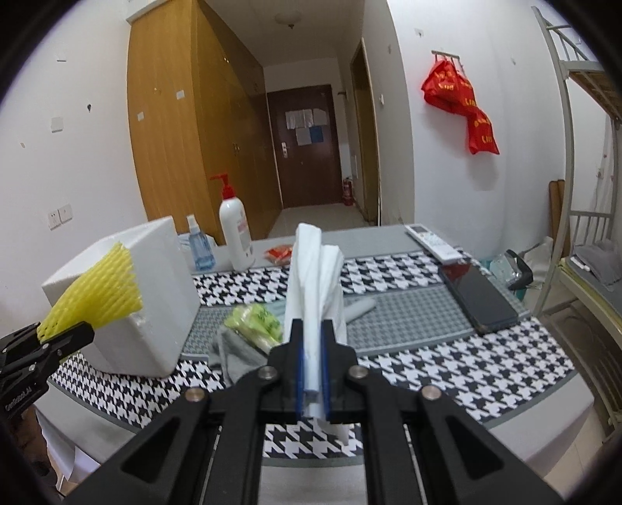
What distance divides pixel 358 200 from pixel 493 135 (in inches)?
93.69

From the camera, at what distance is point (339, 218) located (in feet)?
10.46

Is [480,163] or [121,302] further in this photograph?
[480,163]

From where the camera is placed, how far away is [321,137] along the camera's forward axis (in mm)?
3433

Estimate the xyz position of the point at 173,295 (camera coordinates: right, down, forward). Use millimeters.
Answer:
(-191, 42, 287)

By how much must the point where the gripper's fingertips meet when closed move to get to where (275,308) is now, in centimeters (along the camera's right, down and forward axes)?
(-4.6, 1.8, 16.1)

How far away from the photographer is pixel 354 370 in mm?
77

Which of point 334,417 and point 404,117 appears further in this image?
point 404,117

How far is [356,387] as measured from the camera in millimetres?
71

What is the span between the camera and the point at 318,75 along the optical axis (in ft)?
9.59

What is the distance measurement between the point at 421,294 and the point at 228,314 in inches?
11.80

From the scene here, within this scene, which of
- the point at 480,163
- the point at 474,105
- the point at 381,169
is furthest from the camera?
the point at 381,169

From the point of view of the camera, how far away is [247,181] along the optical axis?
221.4cm

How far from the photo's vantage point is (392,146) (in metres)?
1.50

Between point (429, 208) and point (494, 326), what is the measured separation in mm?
1230

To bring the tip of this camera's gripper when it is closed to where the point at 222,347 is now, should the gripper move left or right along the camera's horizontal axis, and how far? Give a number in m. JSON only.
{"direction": "left", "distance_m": 0.096}

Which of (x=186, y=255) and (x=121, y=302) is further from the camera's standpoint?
(x=186, y=255)

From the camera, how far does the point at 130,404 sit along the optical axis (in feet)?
0.63

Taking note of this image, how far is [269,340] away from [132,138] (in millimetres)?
1846

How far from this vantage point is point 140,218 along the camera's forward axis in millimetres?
1380

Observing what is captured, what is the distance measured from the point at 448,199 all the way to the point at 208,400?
1537 mm

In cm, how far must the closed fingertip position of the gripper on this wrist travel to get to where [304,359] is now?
3.6

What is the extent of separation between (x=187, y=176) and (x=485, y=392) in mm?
1692

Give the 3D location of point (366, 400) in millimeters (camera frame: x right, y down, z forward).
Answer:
(17, 43, 65)

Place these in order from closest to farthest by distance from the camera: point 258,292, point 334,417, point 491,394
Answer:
point 334,417 < point 491,394 < point 258,292

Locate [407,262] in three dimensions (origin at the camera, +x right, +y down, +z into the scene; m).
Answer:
(0.180, -0.005, 0.426)

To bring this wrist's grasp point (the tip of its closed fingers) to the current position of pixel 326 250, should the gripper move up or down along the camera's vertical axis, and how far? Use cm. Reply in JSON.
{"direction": "up", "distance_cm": 4.5}
